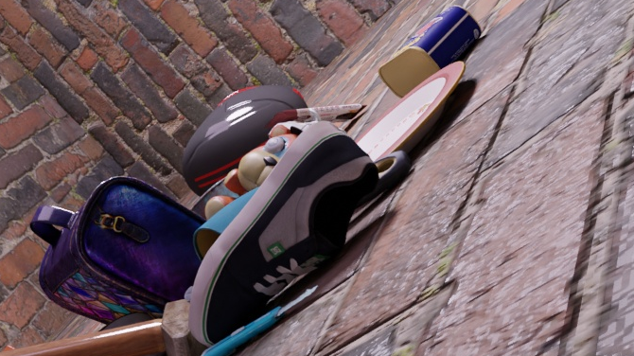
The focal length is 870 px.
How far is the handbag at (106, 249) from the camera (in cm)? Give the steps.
Opposite edges: (30, 224), (202, 223)
True size across the view ≈ 21.2 cm
Size in pixels = √((202 - 30)² + (224 - 223)²) = 172 px
Distance from the camera = focal length × true size / size in pixels = 870 × 21.2 / 172 = 107.2 cm
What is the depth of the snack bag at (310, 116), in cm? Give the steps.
Opposite edges: (270, 120), (365, 107)
True size across the view ≈ 14.8 cm
Size in pixels = √((365 - 270)² + (120 - 107)²) = 96 px
Distance from the camera = focal length × true size / size in pixels = 870 × 14.8 / 96 = 134.1 cm
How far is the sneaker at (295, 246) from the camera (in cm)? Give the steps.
Opposite edges: (356, 142), (200, 343)
True size across the view ≈ 22.5 cm
Size in pixels = √((356 - 200)² + (343 - 142)²) = 254 px
Distance from the camera = focal length × true size / size in pixels = 870 × 22.5 / 254 = 77.1 cm
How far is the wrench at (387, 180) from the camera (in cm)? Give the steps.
Opposite edges: (194, 235), (411, 165)
True size across the view ≈ 22.1 cm
Size in pixels = √((411 - 194)² + (235 - 165)²) = 228 px
Distance from the camera = focal length × true size / size in pixels = 870 × 22.1 / 228 = 84.3 cm
